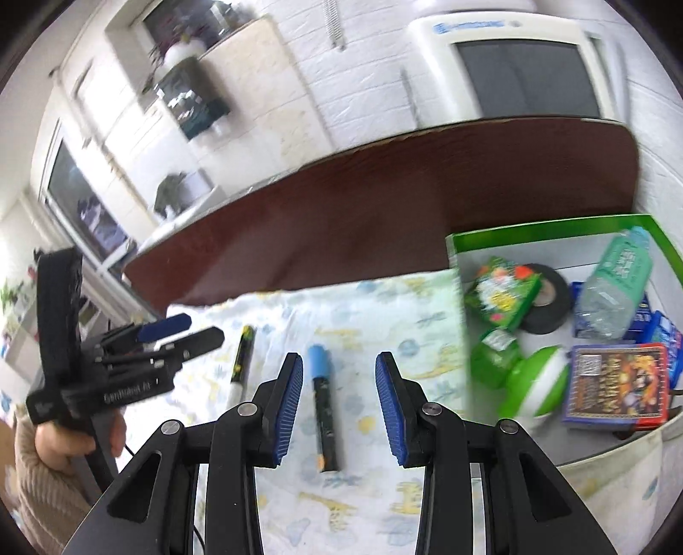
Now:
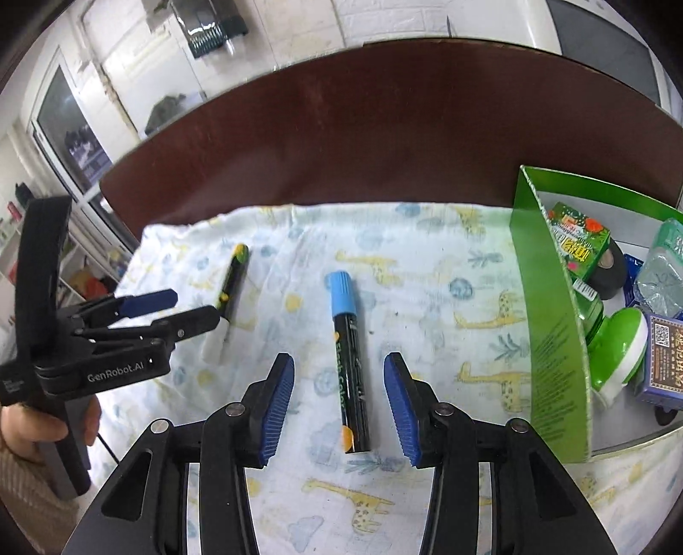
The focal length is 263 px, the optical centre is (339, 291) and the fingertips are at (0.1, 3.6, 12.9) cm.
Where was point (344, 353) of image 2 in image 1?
[319, 405]
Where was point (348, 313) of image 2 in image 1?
[321, 377]
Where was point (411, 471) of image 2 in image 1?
[368, 485]
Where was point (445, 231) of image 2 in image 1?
[398, 299]
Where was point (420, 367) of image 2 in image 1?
[373, 412]
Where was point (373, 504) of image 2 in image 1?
[342, 509]
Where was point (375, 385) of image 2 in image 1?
[341, 426]
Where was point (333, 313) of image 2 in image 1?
[312, 376]
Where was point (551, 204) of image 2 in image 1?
[485, 260]
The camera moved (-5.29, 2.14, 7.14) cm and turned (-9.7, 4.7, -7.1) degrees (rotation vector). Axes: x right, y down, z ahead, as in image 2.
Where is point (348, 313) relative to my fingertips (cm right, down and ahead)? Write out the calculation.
In image 1: (321, 377)
Lens distortion: small
Without the rotation = (321, 377) rotated by (9.7, -4.7, 7.1) degrees = (293, 327)
Disparity in x = 293 - 348 = -55 px
Pixels from centre = 293 - 339 = -46 px
Depth = (focal length · move right - pixels from centre · move ahead) / disparity = (263 · (-5.29) - (-46) · 7.14) / (-55) = (-1391.27 - (-328.44)) / (-55) = -1062.83 / (-55) = 19.3 cm
Right of the camera = (x - centre x) · depth / focal length = (348 - 339) · 19.3 / 263 = 0.7 cm
Down from the camera = (y - centre y) · depth / focal length = (313 - 291) · 19.3 / 263 = 1.6 cm
Offset = (right, down, depth) - fingertips = (0.7, 1.6, 19.3) - (0.1, 3.6, 12.9) = (0.6, -2.0, 6.4) cm
Would the fingertips close on that exact spot? no
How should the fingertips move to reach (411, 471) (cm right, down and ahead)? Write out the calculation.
In image 1: (368, 485)
Lens distortion: too large to triangulate
Depth by eye ≈ 12.6 cm
Right of the camera ≈ 4.3 cm
Down from the camera ≈ 10.8 cm
Offset = (right, down, depth) - fingertips = (4.3, 10.8, 12.6) - (0.1, 3.6, 12.9) = (4.2, 7.2, -0.3) cm
Would the fingertips close on that exact spot? no
